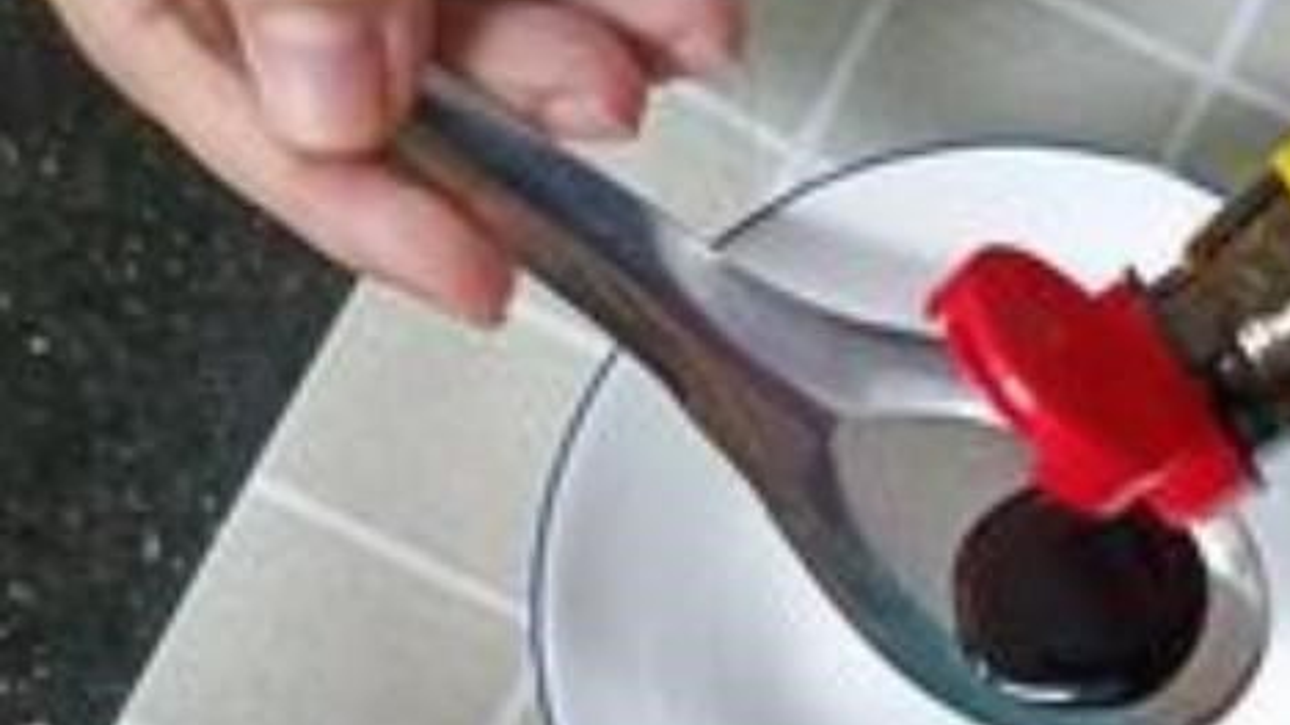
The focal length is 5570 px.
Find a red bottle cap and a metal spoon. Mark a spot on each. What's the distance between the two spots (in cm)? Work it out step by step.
Red bottle cap: pixel (1090, 387), depth ~ 63.3 cm
Metal spoon: pixel (825, 431), depth ~ 71.2 cm
Difference in the image plane ~ 3.4 cm
Depth difference = 71.2 - 63.3 = 7.9 cm
Straight-line distance = sqrt(difference in the image plane**2 + depth difference**2) = sqrt(3.4**2 + 7.9**2) = 8.6 cm
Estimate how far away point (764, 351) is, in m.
0.704
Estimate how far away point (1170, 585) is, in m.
0.728
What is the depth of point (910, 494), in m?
0.720
